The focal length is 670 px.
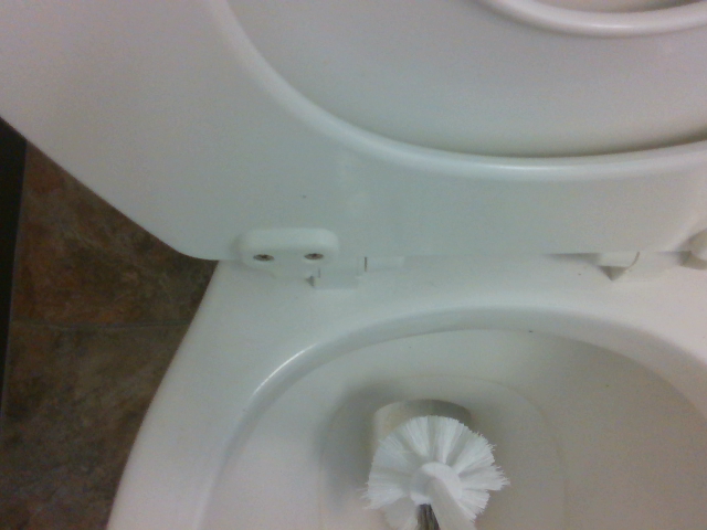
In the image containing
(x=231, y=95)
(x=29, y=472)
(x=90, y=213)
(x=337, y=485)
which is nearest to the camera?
(x=231, y=95)

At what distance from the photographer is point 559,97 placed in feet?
0.676

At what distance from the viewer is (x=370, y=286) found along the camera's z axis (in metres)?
0.303

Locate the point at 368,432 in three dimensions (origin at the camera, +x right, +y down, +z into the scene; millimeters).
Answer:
(10, 124, 478)

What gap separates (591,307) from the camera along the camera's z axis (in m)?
0.321

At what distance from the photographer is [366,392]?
45.9 cm

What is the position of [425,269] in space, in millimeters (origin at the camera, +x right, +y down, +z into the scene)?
(33, 5, 307)

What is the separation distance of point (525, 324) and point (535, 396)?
156 mm

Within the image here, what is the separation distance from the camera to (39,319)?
2.068 ft

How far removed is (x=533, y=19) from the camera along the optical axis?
0.180 m

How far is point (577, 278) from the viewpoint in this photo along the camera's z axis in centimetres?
31.9

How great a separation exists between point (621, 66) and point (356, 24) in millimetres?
81

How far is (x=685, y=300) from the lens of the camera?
1.055 ft

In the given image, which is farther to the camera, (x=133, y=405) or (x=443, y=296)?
(x=133, y=405)

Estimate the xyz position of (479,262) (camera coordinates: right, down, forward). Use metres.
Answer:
(0.058, 0.002, 0.311)

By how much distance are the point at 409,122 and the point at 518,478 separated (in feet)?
1.123

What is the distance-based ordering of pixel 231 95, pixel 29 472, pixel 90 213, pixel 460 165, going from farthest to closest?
pixel 90 213 > pixel 29 472 > pixel 460 165 > pixel 231 95

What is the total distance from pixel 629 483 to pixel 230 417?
0.837ft

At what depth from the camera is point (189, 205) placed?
0.751ft

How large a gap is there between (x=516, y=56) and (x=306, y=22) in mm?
60

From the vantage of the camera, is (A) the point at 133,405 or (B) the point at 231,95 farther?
(A) the point at 133,405

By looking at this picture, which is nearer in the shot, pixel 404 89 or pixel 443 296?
pixel 404 89

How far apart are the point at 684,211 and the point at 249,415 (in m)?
0.194
